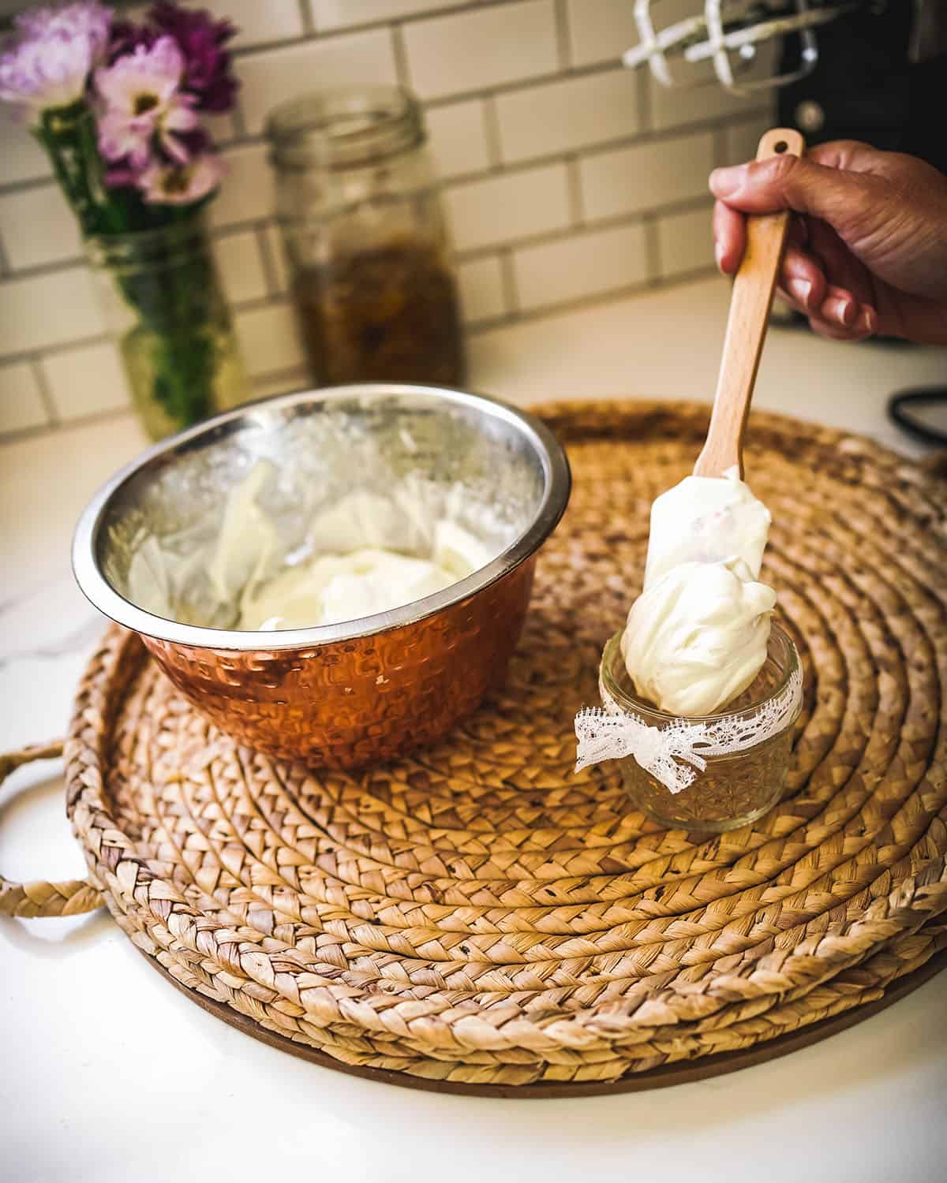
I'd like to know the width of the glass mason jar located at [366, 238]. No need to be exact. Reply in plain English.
Maybe 84 mm.
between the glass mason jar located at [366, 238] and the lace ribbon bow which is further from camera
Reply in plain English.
The glass mason jar lies farther out.
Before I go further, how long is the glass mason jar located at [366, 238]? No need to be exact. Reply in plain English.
I'd say 158 mm.
